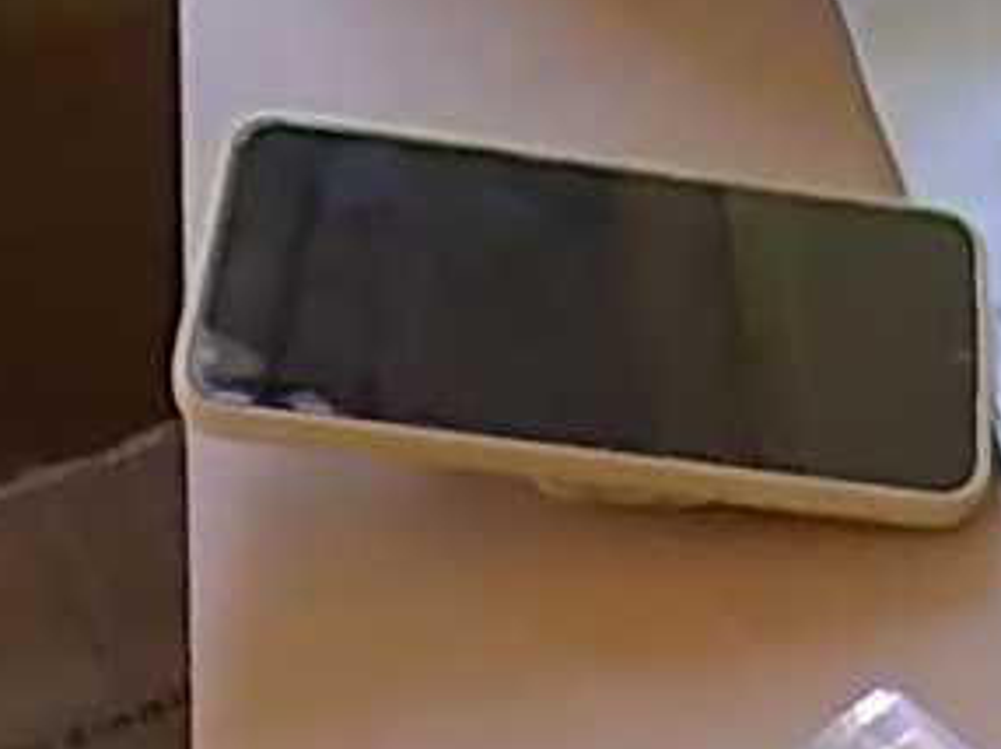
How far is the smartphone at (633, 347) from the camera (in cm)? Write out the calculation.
Edges: (191, 277), (991, 392)
Physical span across the view ≈ 16.3 cm
Apparent span = sqrt((991 - 191)^2 + (392 - 277)^2) = 808 px
Focal length ≈ 2200 px
Depth = focal length * physical span / apparent span = 2200 * 16.3 / 808 = 44.4 cm
